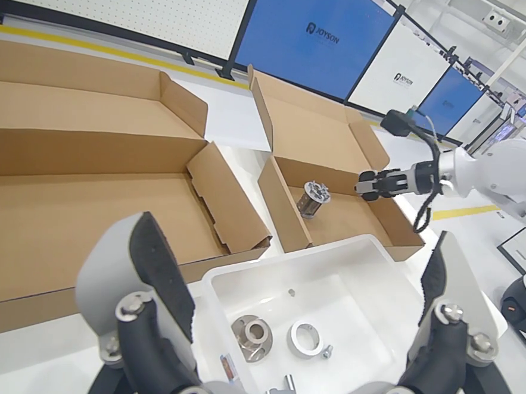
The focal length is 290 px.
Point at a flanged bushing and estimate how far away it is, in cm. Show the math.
Location: (251, 334)
Opposite edges: (244, 315), (263, 357)
Size in the image = √((263 − 244)² + (357 − 315)²) = 46 px
Real size ≈ 5.5 cm
Distance = focal length × real size / size in the image = 290 × 5.5 / 46 = 34.7 cm
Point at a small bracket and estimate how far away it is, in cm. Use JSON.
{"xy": [283, 390], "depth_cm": 32.1}
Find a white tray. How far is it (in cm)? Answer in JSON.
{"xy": [327, 255], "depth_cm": 41.7}
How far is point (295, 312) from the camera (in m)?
0.422
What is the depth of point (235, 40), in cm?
172.7
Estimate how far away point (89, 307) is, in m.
0.081
